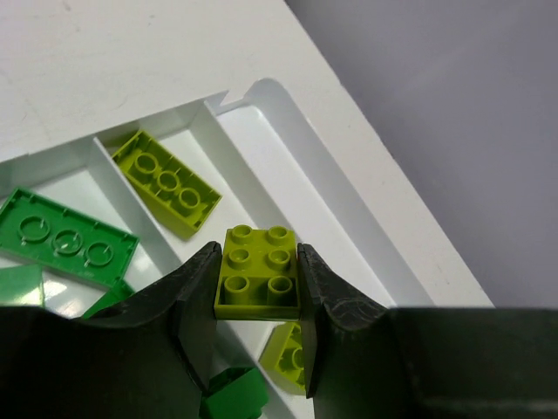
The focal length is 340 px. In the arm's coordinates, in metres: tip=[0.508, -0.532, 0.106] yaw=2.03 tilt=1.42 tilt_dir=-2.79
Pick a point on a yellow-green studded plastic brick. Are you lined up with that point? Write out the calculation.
Yellow-green studded plastic brick: pixel (258, 277)
Spot straight below the gripper: (260, 251)
Offset right in the image ≈ -0.006 m
Offset up in the image ≈ -0.015 m
Image right, in the arm's axes = (cos(yaw), sin(yaw)) = (cos(2.03), sin(2.03)) = (-0.443, 0.896)
Image up, in the arm's axes = (-sin(yaw), cos(yaw)) = (-0.896, -0.443)
Move = offset right · image right + offset up · image up = -0.006 · (-0.443, 0.896) + (-0.015) · (-0.896, -0.443) = (0.016, 0.001) m
Target = tip + move = (0.508, -0.532) + (0.016, 0.001) = (0.524, -0.531) m
Length of the move = √(0.016² + 0.001²) = 0.016 m
Lined up (within 0.02 m)? 0.016 < 0.02, so yes
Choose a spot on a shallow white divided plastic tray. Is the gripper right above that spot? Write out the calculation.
Shallow white divided plastic tray: pixel (255, 147)
Spot straight below the gripper: (260, 251)
Offset right in the image ≈ 0.041 m
Offset up in the image ≈ 0.129 m
Image right, in the arm's axes = (cos(yaw), sin(yaw)) = (cos(2.03), sin(2.03)) = (-0.443, 0.896)
Image up, in the arm's axes = (-sin(yaw), cos(yaw)) = (-0.896, -0.443)
Move = offset right · image right + offset up · image up = 0.041 · (-0.443, 0.896) + 0.129 · (-0.896, -0.443) = (-0.134, -0.020) m
Target = tip + move = (0.508, -0.532) + (-0.134, -0.020) = (0.374, -0.552) m
Length of the move = √((-0.134)² + (-0.020)²) = 0.135 m
Lined up (within 0.02 m)? 0.135 ≥ 0.02, so no
